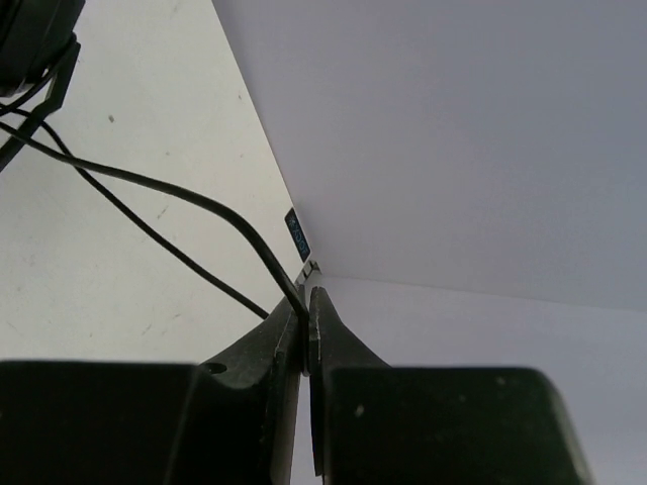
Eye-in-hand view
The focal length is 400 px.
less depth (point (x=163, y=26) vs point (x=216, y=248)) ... Point (x=163, y=26)
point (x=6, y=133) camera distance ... 13 inches
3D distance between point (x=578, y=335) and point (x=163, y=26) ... 27 inches
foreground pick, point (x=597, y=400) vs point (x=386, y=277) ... Point (x=597, y=400)
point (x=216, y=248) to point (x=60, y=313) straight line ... 8 inches
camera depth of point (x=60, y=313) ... 14 inches
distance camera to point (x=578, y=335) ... 23 inches
